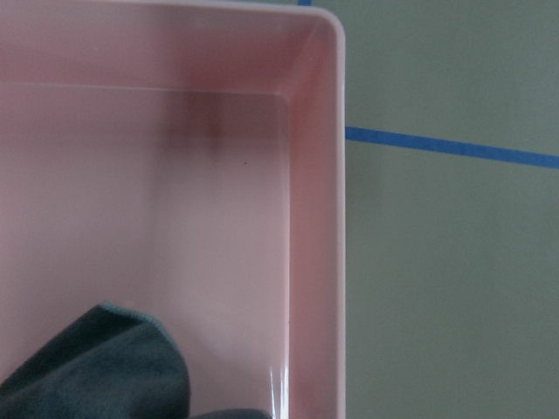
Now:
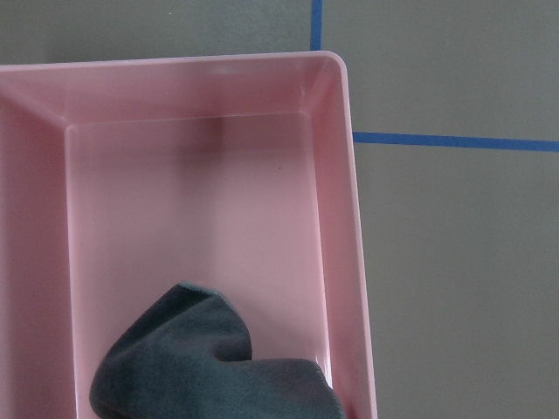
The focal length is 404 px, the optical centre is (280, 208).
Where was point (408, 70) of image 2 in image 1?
[415, 56]
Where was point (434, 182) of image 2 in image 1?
[435, 198]
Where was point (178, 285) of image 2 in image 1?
[99, 307]
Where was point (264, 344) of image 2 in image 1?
[207, 388]
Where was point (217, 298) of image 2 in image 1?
[149, 326]
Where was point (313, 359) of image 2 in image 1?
[268, 410]
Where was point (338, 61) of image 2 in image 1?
[334, 24]
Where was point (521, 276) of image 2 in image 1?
[527, 318]
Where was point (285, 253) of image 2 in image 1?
[244, 273]
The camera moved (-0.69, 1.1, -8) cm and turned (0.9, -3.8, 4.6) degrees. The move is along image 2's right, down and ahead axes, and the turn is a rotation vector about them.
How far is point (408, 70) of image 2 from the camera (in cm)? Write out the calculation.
Match in image 1: (415, 56)
Lens distortion: small
Corrected for the turn = (415, 56) rotated by (-0.9, 3.8, -4.6) degrees = (432, 48)
Disparity in x = 432 - 408 = 24 px
Pixels from centre = 432 - 280 = 152 px
Depth = (focal length · move right - pixels from centre · move ahead) / disparity = (404 · (-0.69) - 152 · (-8)) / 24 = (-278.76 - (-1216)) / 24 = 937.24 / 24 = 39.1 cm
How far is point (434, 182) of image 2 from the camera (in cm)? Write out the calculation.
Match in image 1: (435, 198)
Lens distortion: small
Corrected for the turn = (435, 198) rotated by (-0.9, 3.8, -4.6) degrees = (465, 190)
Disparity in x = 465 - 434 = 31 px
Pixels from centre = 465 - 280 = 185 px
Depth = (focal length · move right - pixels from centre · move ahead) / disparity = (404 · (-0.69) - 185 · (-8)) / 31 = (-278.76 - (-1480)) / 31 = 1201.24 / 31 = 38.7 cm
